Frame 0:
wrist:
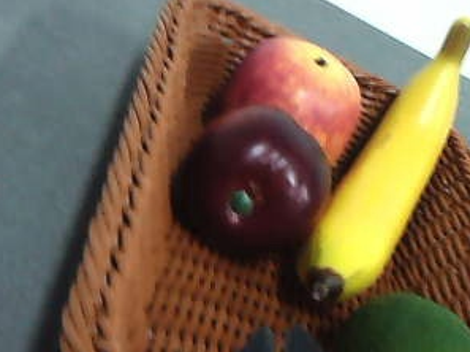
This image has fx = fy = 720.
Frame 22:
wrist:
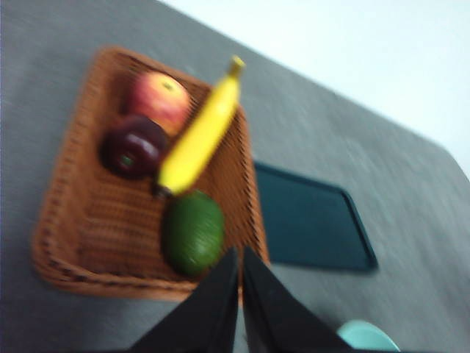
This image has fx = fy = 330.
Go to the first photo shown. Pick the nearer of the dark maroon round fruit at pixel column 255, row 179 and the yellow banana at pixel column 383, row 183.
The dark maroon round fruit, it seems.
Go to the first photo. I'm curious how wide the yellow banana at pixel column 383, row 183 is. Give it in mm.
38 millimeters wide.
